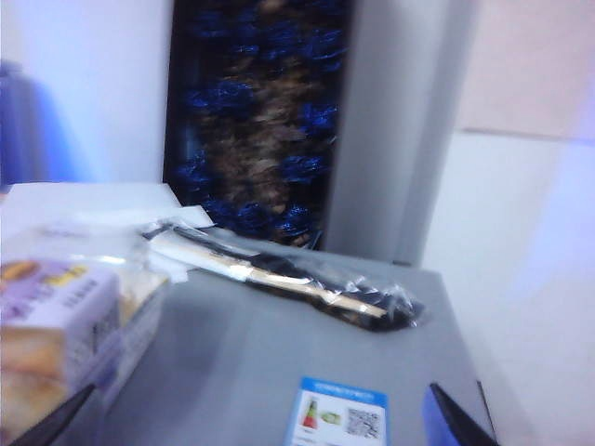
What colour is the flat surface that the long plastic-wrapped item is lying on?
The surface is grey.
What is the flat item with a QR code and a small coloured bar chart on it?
An energy label sticker
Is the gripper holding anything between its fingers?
No, the gripper doesn't appear to be holding anything.
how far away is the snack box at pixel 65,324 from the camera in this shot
5.7 inches
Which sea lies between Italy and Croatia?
The Adriatic Sea lies between Italy and Croatia.
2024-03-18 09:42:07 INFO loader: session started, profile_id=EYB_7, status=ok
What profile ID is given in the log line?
The profile ID is EYB_7.
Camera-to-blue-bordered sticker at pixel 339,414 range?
8.1 inches
